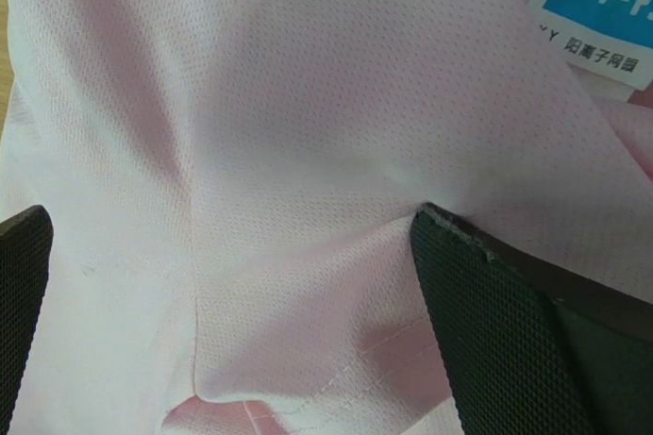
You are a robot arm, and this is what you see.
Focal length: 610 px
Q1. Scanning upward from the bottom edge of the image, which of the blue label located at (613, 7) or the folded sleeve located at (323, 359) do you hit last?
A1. the blue label

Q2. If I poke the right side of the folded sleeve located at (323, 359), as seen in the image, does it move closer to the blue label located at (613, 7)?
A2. no

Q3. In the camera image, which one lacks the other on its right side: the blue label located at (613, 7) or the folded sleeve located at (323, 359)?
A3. the blue label

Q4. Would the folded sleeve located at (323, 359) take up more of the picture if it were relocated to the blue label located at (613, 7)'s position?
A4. yes

